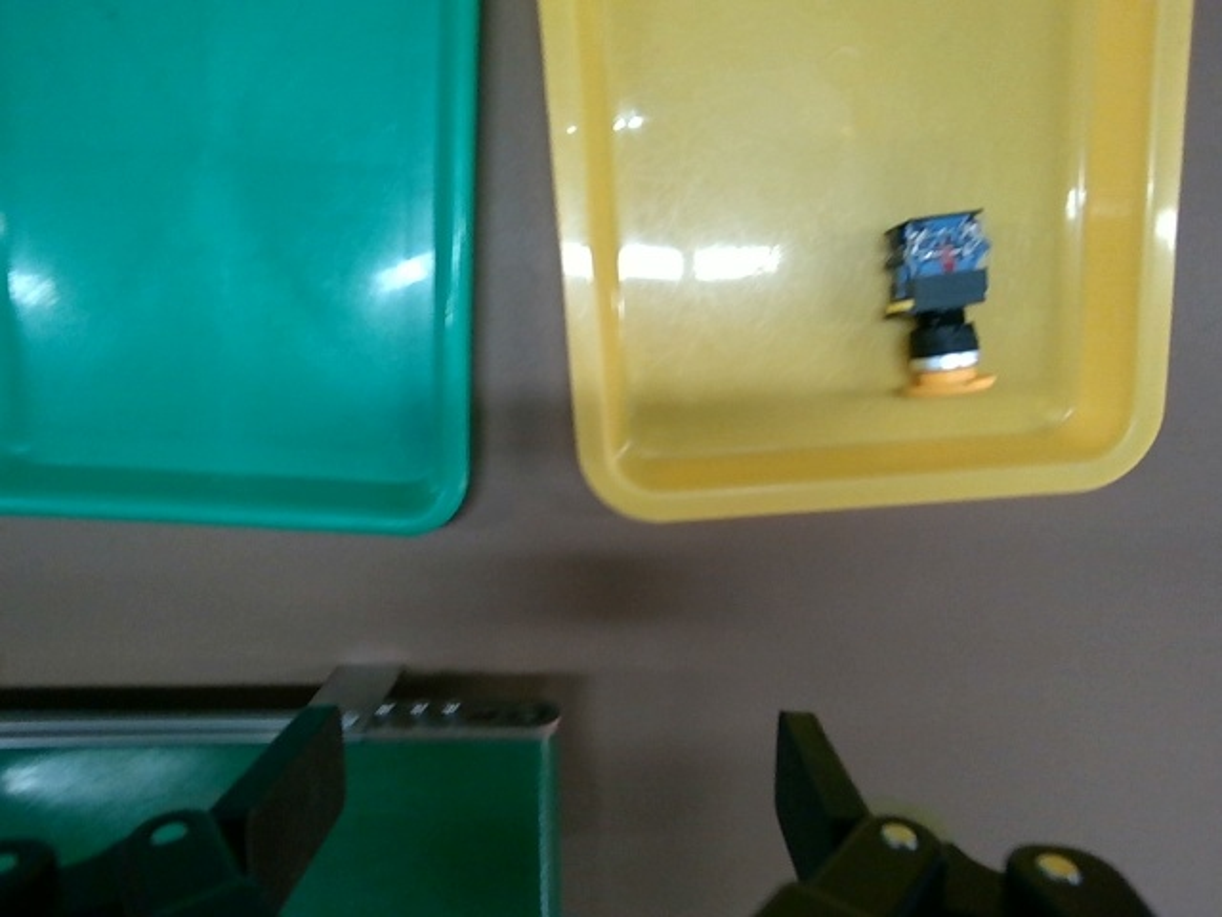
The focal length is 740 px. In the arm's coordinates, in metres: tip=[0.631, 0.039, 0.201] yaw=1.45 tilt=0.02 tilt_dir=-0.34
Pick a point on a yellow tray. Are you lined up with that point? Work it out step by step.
Yellow tray: pixel (764, 383)
Where the gripper would land: (591, 526)
Error right in the image ≈ 0.084 m
Error up in the image ≈ 0.070 m
Image right, in the arm's axes = (cos(yaw), sin(yaw)) = (cos(1.45), sin(1.45)) = (0.121, 0.993)
Image up, in the arm's axes = (-sin(yaw), cos(yaw)) = (-0.993, 0.121)
Move = error right · image right + error up · image up = 0.084 · (0.121, 0.993) + 0.070 · (-0.993, 0.121) = (-0.059, 0.092) m
Target = tip + move = (0.631, 0.039) + (-0.059, 0.092) = (0.572, 0.131) m
Distance to move = √((-0.059)² + 0.092²) = 0.109 m
Lined up (within 0.02 m)? 0.109 ≥ 0.02, so no
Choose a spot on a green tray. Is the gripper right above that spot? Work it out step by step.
Green tray: pixel (231, 251)
Where the gripper would land: (591, 526)
Error right in the image ≈ -0.166 m
Error up in the image ≈ 0.135 m
Image right, in the arm's axes = (cos(yaw), sin(yaw)) = (cos(1.45), sin(1.45)) = (0.121, 0.993)
Image up, in the arm's axes = (-sin(yaw), cos(yaw)) = (-0.993, 0.121)
Move = error right · image right + error up · image up = -0.166 · (0.121, 0.993) + 0.135 · (-0.993, 0.121) = (-0.154, -0.149) m
Target = tip + move = (0.631, 0.039) + (-0.154, -0.149) = (0.477, -0.110) m
Distance to move = √((-0.154)² + (-0.149)²) = 0.214 m
Lined up (within 0.02 m)? 0.214 ≥ 0.02, so no
